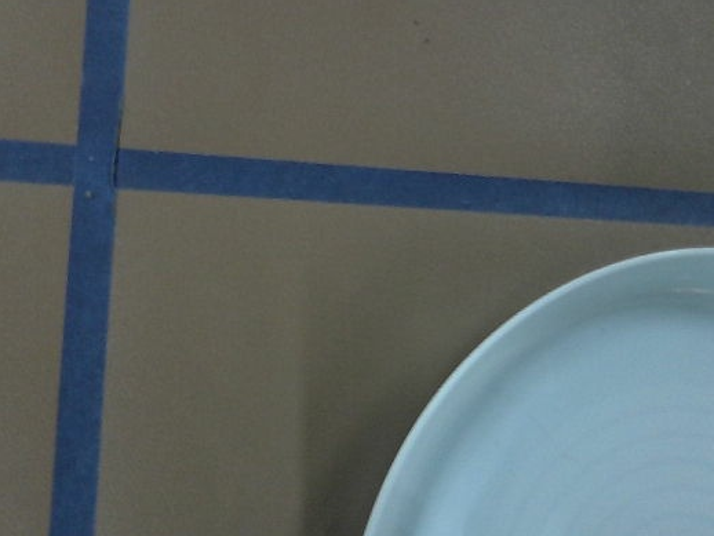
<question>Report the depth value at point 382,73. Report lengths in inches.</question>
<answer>6.9</answer>
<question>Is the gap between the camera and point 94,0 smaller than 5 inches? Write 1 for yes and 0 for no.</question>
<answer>0</answer>
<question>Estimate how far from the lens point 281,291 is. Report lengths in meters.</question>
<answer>0.167</answer>
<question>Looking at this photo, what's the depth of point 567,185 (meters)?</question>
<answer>0.183</answer>
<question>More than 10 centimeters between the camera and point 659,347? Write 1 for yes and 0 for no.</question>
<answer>1</answer>
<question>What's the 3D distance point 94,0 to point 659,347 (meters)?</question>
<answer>0.174</answer>
